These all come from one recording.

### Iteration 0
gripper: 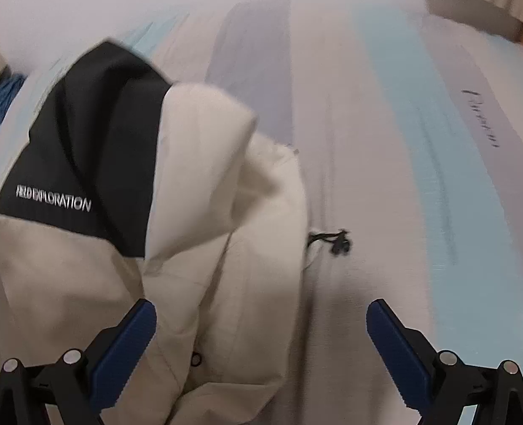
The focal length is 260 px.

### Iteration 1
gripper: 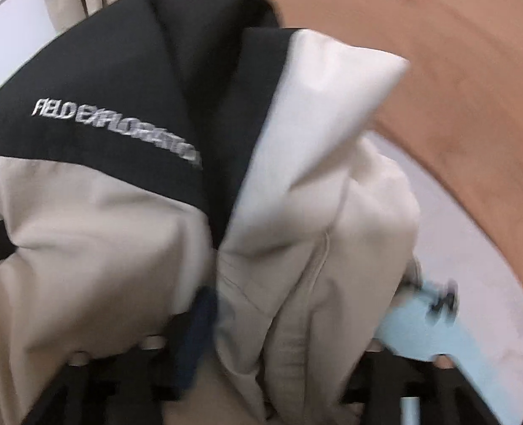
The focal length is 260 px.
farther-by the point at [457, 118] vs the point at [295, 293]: 12.0 centimetres
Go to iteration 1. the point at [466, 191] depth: 22.8 centimetres
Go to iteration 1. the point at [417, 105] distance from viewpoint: 23.5 centimetres
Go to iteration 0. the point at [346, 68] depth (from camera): 38.1 centimetres
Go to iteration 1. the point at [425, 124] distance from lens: 24.1 centimetres
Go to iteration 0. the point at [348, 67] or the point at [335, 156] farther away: the point at [348, 67]
